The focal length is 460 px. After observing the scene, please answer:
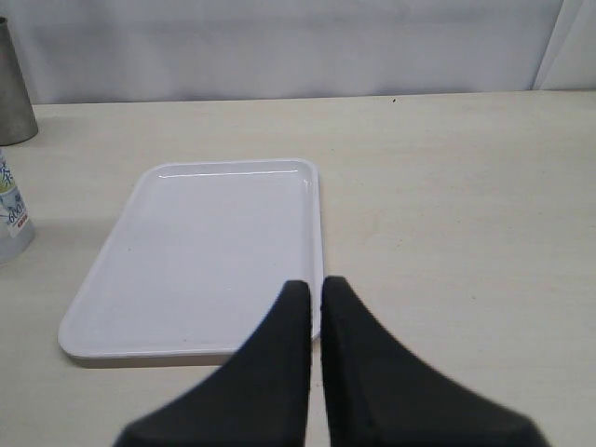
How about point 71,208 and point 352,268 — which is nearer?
point 352,268

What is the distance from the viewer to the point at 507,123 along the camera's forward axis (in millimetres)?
627

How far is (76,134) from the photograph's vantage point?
2.113 feet

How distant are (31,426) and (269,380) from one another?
0.991 ft

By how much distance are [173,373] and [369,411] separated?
295 millimetres

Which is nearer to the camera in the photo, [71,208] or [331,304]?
[331,304]

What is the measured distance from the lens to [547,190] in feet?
1.61

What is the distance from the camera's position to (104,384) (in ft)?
1.04

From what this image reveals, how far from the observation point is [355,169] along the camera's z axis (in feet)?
1.78

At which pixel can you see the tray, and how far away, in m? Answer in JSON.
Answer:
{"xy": [215, 252], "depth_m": 0.425}

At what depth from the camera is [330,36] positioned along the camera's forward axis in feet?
2.21

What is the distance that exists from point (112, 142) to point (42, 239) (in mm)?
207

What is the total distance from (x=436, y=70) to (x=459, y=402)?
0.71 metres

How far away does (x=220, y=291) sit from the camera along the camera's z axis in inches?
15.12

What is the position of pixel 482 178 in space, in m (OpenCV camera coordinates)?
(0.208, -0.030, 0.517)

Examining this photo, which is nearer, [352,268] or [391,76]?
[352,268]

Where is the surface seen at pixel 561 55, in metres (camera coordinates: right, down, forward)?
(0.388, -0.220, 0.681)

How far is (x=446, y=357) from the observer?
32.7cm
